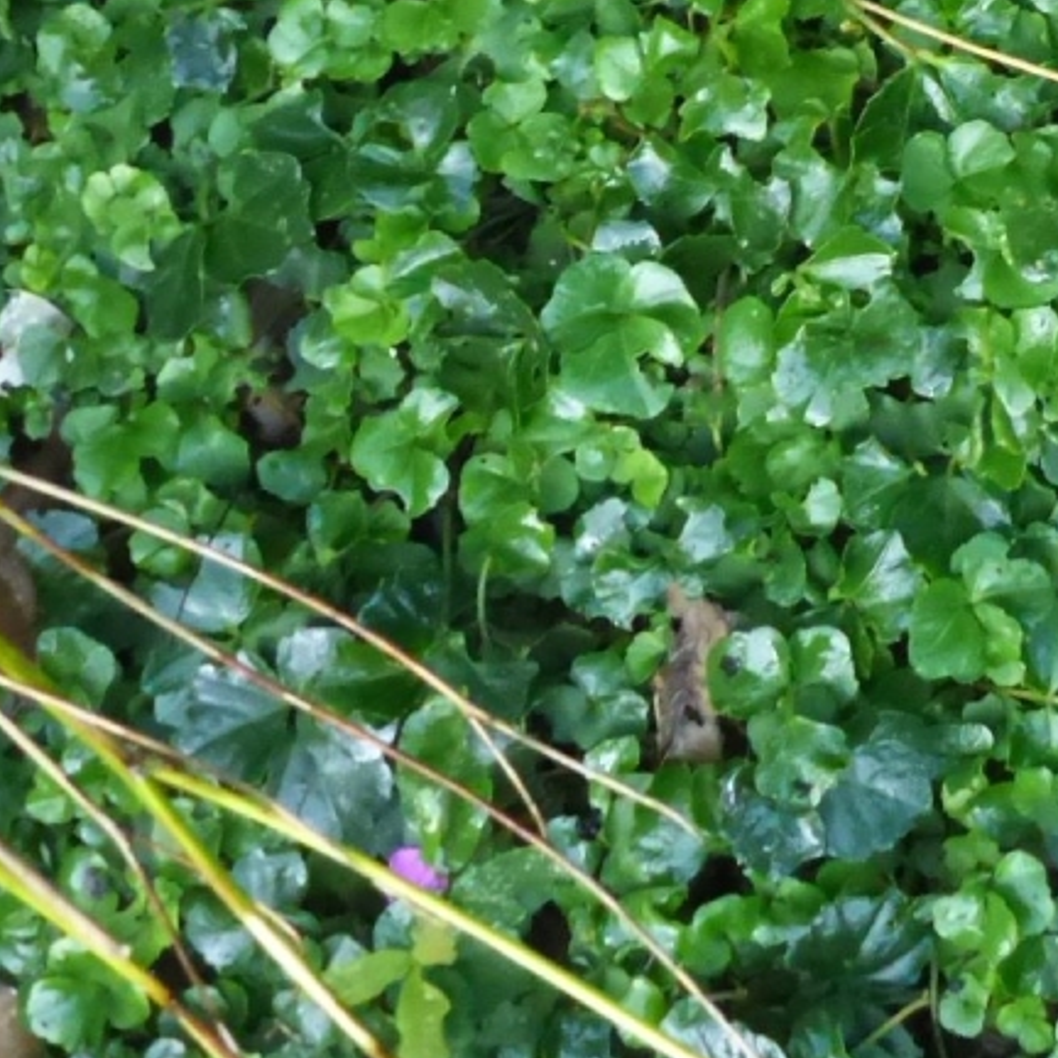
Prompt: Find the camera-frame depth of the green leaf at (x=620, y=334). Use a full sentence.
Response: The green leaf at (x=620, y=334) has a depth from the camera of 22.3 inches.

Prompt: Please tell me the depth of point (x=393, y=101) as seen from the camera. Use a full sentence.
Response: Point (x=393, y=101) has a depth from the camera of 23.3 inches.

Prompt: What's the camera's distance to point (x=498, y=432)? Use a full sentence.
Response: Measured from the camera, point (x=498, y=432) is 22.8 inches away.

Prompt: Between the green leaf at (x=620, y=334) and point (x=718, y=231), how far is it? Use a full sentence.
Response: The distance from point (x=718, y=231) to the green leaf at (x=620, y=334) is 1.6 inches.

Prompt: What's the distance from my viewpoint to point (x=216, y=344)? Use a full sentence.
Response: The depth of point (x=216, y=344) is 23.5 inches.

